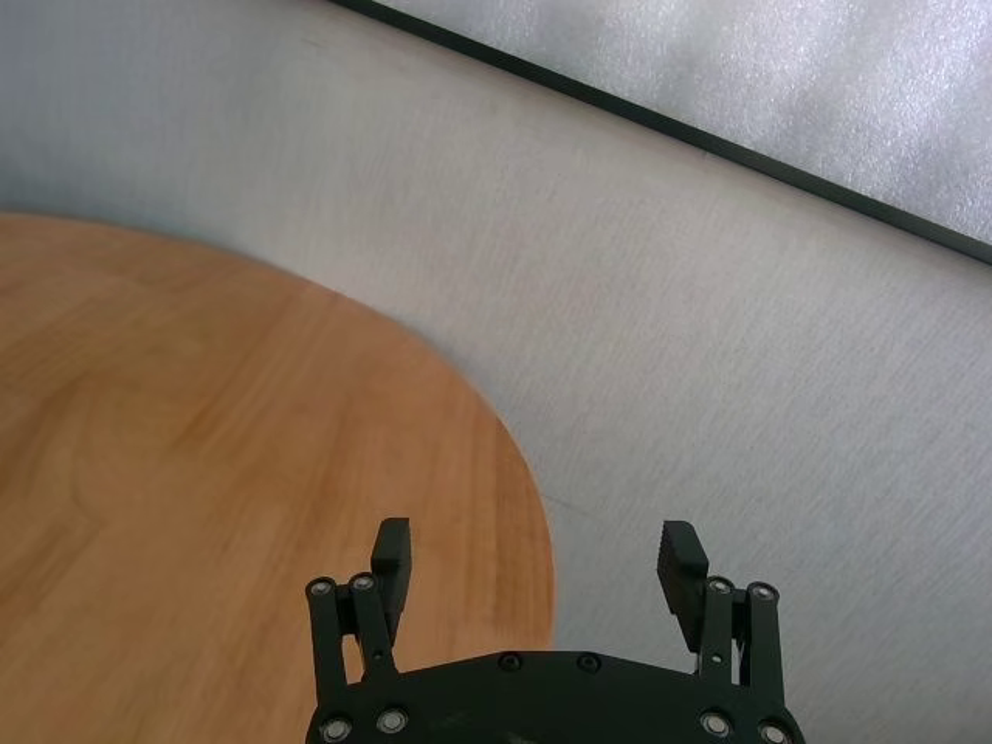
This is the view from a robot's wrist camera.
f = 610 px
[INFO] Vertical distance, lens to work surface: 25.2cm
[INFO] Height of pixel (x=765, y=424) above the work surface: 4.8cm
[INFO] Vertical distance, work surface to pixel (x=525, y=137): 19.5cm
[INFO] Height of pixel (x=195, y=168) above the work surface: 6.0cm
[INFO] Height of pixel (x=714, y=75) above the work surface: 28.3cm
